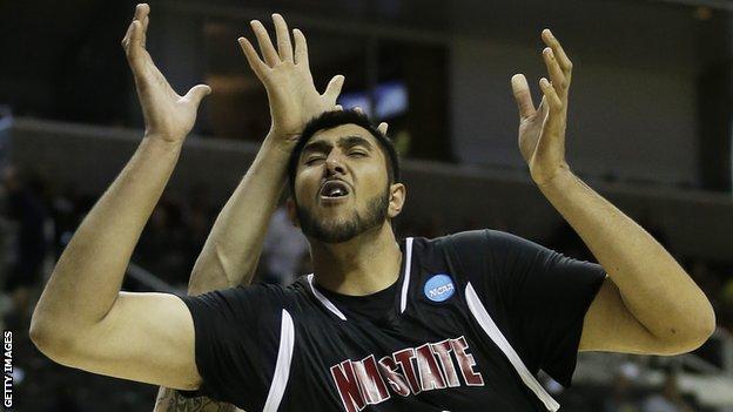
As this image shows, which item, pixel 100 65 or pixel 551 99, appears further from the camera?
pixel 100 65

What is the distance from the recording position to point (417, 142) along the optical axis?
19594mm

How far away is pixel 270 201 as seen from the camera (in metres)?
4.30

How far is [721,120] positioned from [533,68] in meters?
3.55

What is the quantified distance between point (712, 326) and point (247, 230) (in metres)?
1.55

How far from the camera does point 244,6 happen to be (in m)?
18.3

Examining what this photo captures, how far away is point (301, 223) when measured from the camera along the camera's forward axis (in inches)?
156

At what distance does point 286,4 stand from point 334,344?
15.1m

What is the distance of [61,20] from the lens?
18.2 metres

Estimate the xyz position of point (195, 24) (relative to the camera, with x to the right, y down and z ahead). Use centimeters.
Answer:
(-242, -258, 1841)

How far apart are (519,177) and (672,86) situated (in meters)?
3.42

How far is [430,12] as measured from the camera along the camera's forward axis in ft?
61.5

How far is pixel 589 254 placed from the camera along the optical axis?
15.4m

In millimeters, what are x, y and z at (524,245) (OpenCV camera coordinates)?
(477, 121, 3922)

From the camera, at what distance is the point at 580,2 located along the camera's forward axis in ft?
58.0

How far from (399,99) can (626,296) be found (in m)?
16.1

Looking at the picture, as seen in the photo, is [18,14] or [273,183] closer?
[273,183]

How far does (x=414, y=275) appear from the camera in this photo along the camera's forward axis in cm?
395

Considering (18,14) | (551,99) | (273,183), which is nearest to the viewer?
(551,99)

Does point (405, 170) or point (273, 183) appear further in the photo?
point (405, 170)

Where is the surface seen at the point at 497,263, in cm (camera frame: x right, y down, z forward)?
(39, 17, 390)

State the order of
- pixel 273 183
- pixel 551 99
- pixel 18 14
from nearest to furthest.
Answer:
pixel 551 99, pixel 273 183, pixel 18 14

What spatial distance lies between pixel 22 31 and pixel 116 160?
234 centimetres
